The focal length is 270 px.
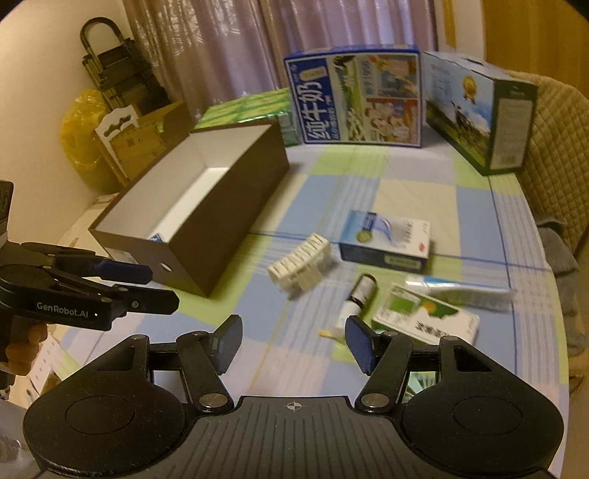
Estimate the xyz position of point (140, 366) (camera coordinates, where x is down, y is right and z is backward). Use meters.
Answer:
(0.032, -0.044, -0.065)

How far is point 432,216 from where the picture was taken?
15.88 inches

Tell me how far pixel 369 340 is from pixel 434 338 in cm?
20.3

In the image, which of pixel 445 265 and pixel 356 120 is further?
pixel 356 120

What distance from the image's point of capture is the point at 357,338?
0.352 feet

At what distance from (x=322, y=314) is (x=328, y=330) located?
2.5 cm

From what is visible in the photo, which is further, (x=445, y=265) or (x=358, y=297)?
(x=445, y=265)

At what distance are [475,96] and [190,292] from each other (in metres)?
0.606

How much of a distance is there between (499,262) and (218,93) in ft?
6.039

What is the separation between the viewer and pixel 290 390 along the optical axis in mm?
280

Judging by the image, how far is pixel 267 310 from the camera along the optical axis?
0.358m

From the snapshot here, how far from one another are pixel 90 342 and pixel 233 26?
1681 millimetres

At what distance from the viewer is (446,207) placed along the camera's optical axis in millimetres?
409

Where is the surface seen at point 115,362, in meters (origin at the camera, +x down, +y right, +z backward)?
(0.033, -0.055, -0.066)

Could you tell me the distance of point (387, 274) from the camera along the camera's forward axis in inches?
14.00

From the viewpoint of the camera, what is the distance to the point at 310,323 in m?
0.333

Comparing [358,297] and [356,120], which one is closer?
[358,297]

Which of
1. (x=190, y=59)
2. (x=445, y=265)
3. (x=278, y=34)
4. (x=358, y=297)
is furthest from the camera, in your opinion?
(x=190, y=59)

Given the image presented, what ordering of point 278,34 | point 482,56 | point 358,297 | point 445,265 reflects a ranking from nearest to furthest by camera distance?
point 358,297
point 445,265
point 482,56
point 278,34

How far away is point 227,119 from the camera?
24.81 inches

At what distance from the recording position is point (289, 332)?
331mm

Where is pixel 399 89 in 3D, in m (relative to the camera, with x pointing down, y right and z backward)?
(-0.331, 0.211, -0.451)

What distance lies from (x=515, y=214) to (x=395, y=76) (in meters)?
0.344
